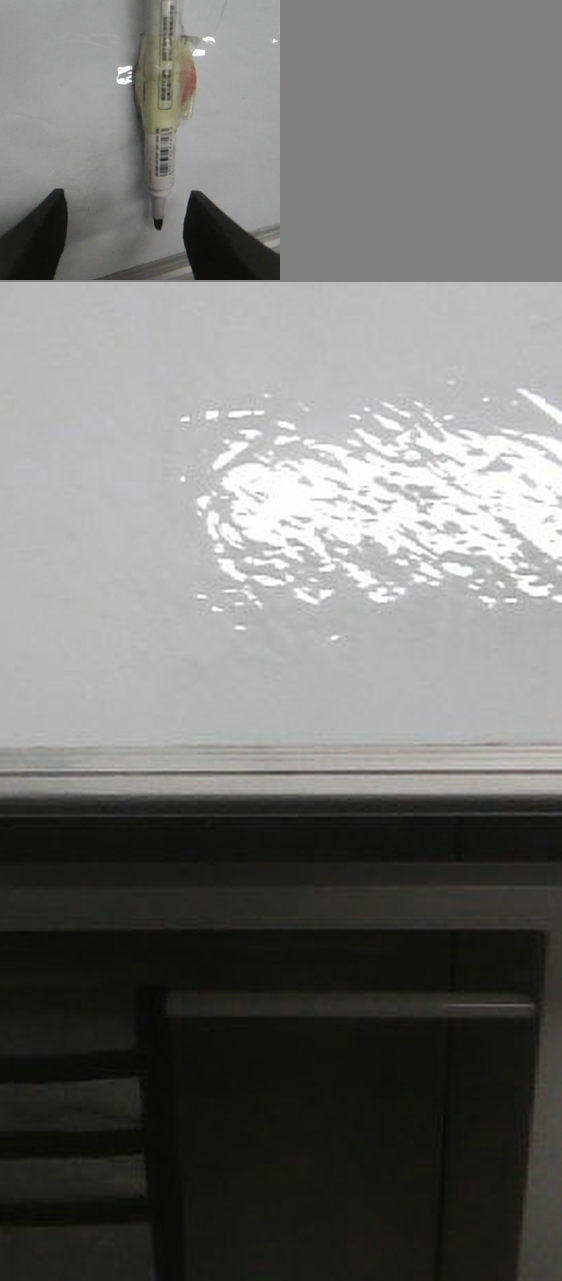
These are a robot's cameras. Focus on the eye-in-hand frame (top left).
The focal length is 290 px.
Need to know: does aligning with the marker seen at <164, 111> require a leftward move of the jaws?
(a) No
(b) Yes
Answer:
(a)
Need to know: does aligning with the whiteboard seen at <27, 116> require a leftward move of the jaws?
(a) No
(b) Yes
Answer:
(b)
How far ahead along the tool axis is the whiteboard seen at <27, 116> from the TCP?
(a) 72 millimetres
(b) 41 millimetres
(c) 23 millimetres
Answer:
(b)
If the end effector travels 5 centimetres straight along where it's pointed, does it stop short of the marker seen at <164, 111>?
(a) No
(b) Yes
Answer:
(a)
